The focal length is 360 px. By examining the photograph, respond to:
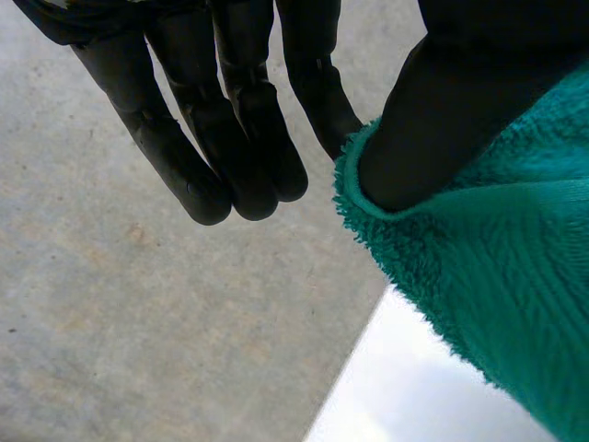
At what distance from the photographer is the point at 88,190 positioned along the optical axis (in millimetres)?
521

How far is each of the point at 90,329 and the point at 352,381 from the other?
0.411m

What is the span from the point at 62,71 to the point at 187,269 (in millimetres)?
338

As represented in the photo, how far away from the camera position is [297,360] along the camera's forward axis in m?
0.612

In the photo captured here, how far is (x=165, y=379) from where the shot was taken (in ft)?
1.786

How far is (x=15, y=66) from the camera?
49.6cm

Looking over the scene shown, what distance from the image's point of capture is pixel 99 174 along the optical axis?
20.73 inches

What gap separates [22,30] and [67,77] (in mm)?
80

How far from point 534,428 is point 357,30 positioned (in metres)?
0.656

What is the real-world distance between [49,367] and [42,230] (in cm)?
19.0

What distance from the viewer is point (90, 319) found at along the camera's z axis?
0.514 meters

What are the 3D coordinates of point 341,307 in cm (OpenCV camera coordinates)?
(8.2, 14.7, 64.1)

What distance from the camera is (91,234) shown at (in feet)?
1.706

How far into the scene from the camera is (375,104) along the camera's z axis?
0.673 metres

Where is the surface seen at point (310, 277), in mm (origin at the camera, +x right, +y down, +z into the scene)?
(26, 92, 624)

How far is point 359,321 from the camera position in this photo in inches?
25.64

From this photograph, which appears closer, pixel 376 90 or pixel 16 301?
pixel 16 301

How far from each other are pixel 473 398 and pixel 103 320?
506 millimetres

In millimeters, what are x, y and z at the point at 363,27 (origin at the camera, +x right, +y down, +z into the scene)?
(126, -367, 669)
